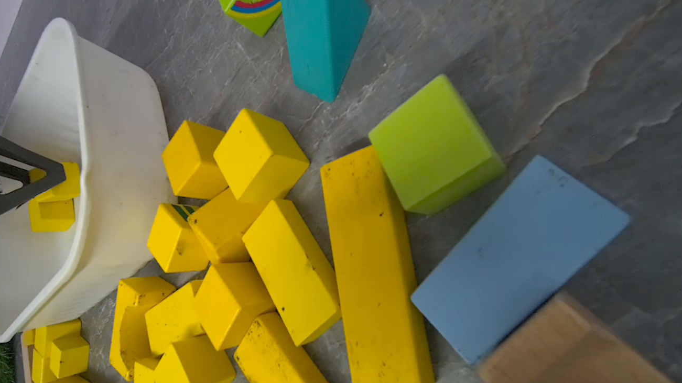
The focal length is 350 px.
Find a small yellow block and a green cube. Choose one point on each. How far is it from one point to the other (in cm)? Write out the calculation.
Small yellow block: at (286, 253), depth ≈ 16.8 cm
Green cube: at (440, 159), depth ≈ 11.1 cm
Gap across the image ≈ 5.9 cm
Depth gap = 16.8 − 11.1 = 5.7 cm
Straight-line distance = √(gap across the image² + depth gap²) = √(5.9² + 5.7²) = 8.2 cm
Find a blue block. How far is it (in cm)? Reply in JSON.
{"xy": [548, 224], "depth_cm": 10.4}
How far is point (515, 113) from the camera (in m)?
0.123
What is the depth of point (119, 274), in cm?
25.1
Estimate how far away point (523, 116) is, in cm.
12.2
